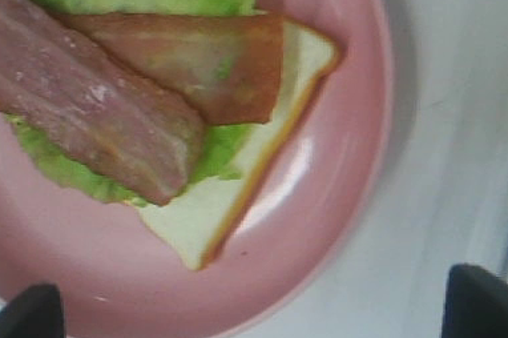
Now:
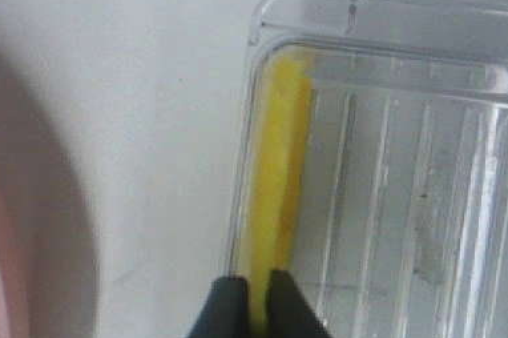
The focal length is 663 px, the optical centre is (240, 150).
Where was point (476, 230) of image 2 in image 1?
out of view
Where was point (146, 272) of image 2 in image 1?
[453, 100]
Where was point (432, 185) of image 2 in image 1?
out of view
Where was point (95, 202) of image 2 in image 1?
[421, 49]
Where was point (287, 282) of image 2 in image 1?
on the gripper
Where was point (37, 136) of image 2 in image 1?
[387, 0]
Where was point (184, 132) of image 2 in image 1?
[493, 3]
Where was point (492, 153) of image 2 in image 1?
out of view
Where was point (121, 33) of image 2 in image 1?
out of view
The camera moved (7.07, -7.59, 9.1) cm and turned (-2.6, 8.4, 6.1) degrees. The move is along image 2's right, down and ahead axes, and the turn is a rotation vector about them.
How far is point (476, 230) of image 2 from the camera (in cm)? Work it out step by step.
In image 1: out of view, so can't triangulate
Depth by eye ≈ 18.9 cm
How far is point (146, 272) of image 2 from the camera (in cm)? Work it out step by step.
In image 1: (453, 100)
Lens distortion: small
With the camera's turn undone = (453, 100) rotated by (2.6, -8.4, -6.1) degrees = (343, 55)
Shift in y = 55 − 272 = -217 px
Pixels from centre = 55 − 150 = -95 px
Depth = (focal length × move down − pixels from centre × move ahead) / shift = (663 × (-7.59) − (-95) × 9.1) / (-217) = (-5032.17 − (-864.5)) / (-217) = -4167.67 / (-217) = 19.2 cm
